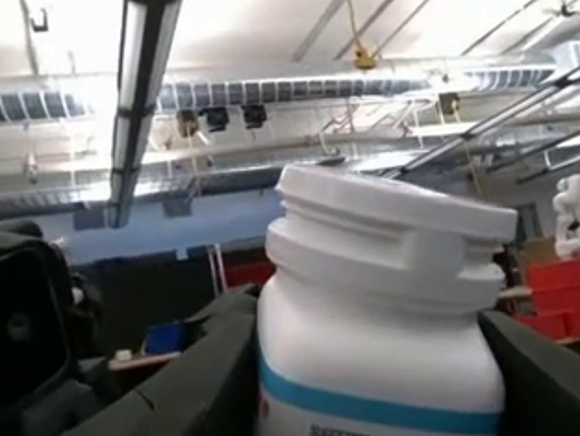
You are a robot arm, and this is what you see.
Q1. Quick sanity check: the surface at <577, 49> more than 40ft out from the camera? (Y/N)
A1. N

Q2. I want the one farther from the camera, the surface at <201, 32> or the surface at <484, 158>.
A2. the surface at <484, 158>

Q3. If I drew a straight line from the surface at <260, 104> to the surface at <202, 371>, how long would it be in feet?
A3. 16.1ft

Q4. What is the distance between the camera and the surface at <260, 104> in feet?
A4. 16.0ft

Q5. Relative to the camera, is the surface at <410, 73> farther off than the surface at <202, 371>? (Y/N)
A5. Y

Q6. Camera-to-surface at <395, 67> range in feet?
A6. 15.7ft

